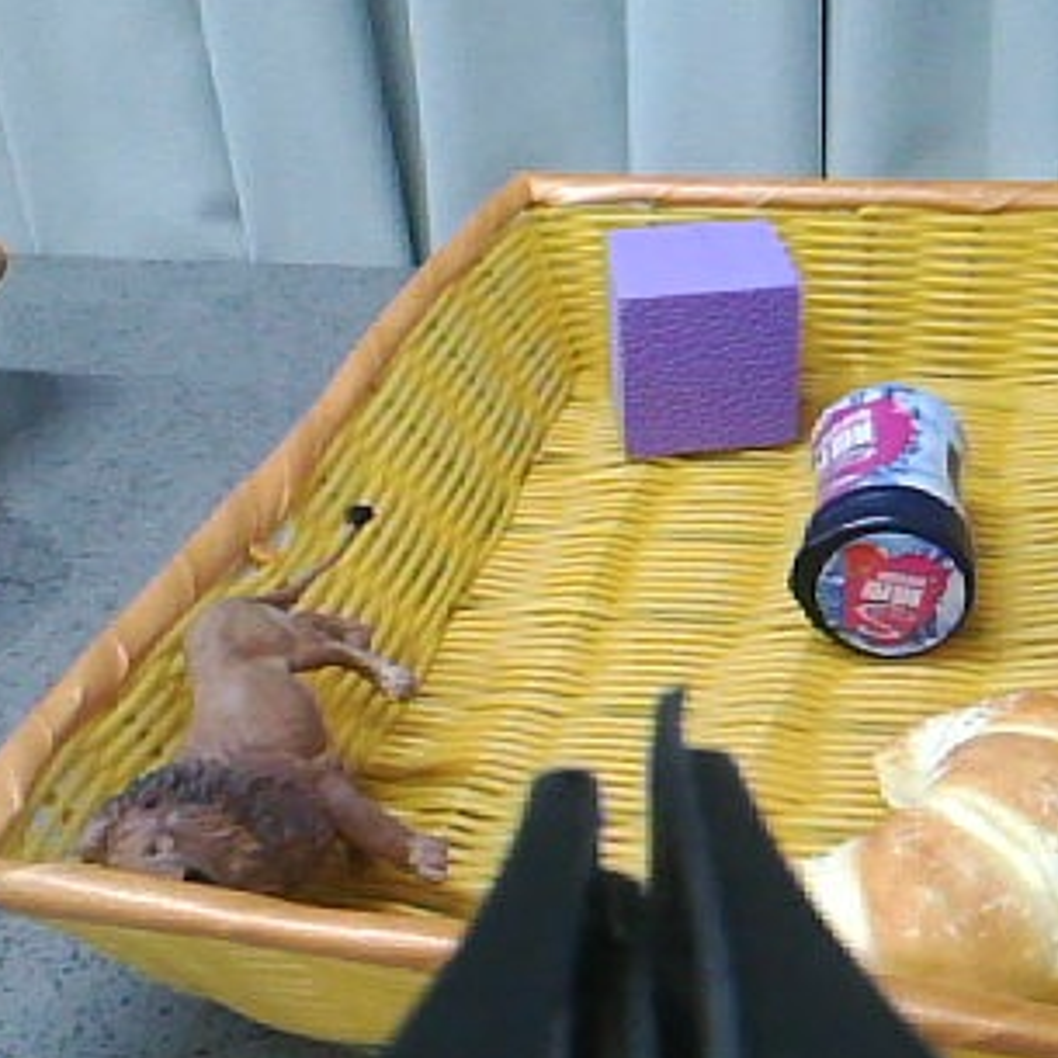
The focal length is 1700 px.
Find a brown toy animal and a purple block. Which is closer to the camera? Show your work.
Brown toy animal: pixel (258, 803), depth ≈ 35.8 cm
Purple block: pixel (705, 293), depth ≈ 54.8 cm
Comparison: 35.8 < 54.8
Closer to the camera: brown toy animal
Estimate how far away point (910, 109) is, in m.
0.725
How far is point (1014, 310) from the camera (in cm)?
61.4
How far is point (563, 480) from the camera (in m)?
0.574
